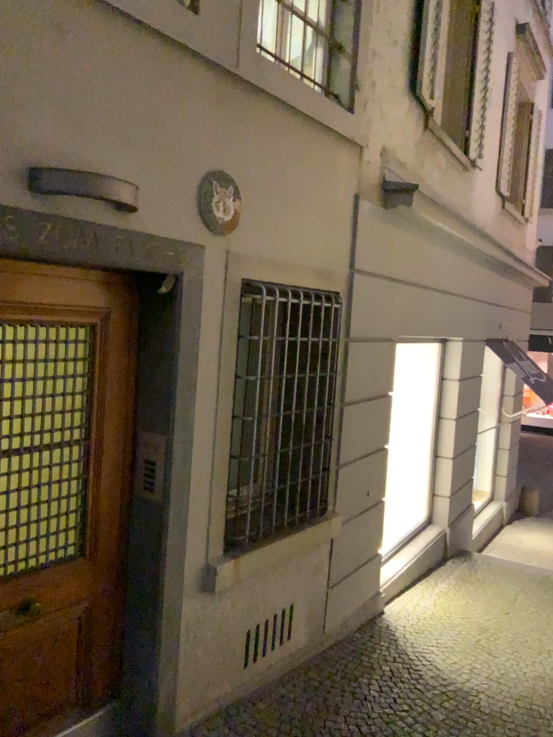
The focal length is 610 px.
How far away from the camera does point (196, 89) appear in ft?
8.58

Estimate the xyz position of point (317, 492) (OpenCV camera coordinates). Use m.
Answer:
(0.25, 0.80, 3.74)

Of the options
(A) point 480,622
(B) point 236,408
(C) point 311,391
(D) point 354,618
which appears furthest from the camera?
(A) point 480,622

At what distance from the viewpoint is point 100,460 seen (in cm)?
268

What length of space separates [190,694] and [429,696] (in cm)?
144

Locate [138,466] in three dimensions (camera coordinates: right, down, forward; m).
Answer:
(-0.61, 0.47, 2.74)

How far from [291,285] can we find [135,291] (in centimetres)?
94

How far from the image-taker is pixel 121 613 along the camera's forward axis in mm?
2818

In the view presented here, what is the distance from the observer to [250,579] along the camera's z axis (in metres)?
3.30

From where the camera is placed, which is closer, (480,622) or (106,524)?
(106,524)

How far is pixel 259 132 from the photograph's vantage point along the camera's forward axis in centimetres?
299

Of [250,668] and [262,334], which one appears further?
[250,668]

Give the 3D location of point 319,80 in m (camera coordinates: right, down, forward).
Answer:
(0.26, -1.64, 3.61)

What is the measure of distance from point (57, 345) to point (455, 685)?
306 cm

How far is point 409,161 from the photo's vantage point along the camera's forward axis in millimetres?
4449

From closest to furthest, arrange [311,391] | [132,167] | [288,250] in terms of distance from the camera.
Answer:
[132,167] < [288,250] < [311,391]

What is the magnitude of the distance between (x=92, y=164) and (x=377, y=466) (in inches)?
121

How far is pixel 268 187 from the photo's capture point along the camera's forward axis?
122 inches

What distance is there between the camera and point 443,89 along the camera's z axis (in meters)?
4.82

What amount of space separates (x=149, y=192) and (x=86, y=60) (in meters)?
0.51

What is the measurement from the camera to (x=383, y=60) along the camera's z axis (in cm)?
407

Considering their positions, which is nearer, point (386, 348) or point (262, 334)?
point (262, 334)

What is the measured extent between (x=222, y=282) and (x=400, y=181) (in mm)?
1986
